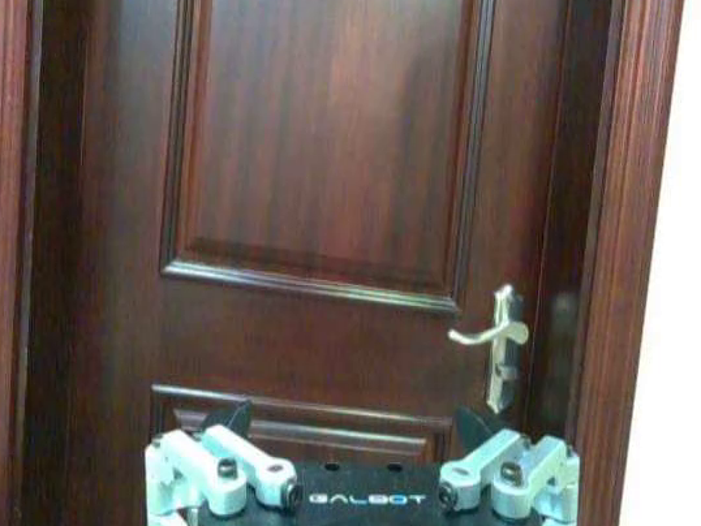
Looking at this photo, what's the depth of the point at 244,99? I'd estimate 23.6 inches.
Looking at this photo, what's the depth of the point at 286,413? I'd estimate 24.2 inches.
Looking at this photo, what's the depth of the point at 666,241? I'd estimate 22.5 inches.
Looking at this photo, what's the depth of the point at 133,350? I'd estimate 23.1 inches.
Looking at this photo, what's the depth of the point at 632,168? I'd estimate 21.4 inches.
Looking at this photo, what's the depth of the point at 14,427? I'd estimate 18.9 inches.
